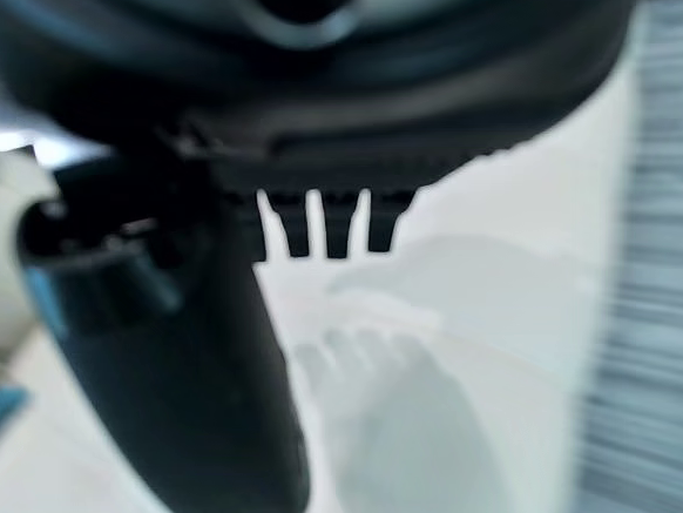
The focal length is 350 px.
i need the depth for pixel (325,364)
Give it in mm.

249 millimeters

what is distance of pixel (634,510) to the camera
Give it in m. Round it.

0.41 meters

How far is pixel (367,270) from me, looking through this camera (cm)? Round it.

28 centimeters

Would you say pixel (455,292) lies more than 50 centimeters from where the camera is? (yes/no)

no

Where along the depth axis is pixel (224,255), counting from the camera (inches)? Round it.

3 inches

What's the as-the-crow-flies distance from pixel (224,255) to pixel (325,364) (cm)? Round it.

19 centimeters

